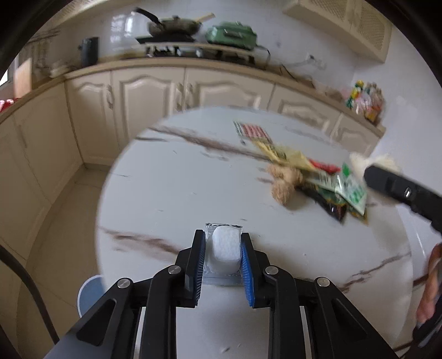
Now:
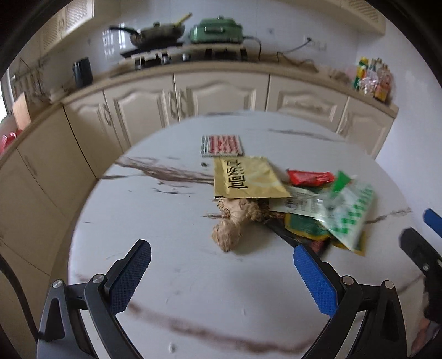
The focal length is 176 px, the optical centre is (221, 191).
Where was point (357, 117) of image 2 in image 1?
[346, 133]
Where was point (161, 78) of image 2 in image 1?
[173, 69]
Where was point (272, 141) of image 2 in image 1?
[286, 136]
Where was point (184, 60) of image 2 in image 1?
[198, 56]
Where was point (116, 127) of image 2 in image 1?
[116, 111]
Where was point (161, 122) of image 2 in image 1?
[163, 112]
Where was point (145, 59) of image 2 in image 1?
[158, 49]
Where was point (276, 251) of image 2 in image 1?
[308, 214]
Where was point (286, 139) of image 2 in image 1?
[296, 136]
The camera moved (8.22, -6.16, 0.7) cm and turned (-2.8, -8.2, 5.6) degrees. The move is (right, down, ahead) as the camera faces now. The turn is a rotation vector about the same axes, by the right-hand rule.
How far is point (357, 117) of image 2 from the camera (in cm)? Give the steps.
Same point in image 1: (346, 133)
Lens distortion: too large to triangulate
Depth ≈ 62.7 cm
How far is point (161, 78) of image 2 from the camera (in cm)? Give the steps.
Same point in image 1: (173, 69)
Lens distortion: too large to triangulate
Depth ≈ 59.5 cm
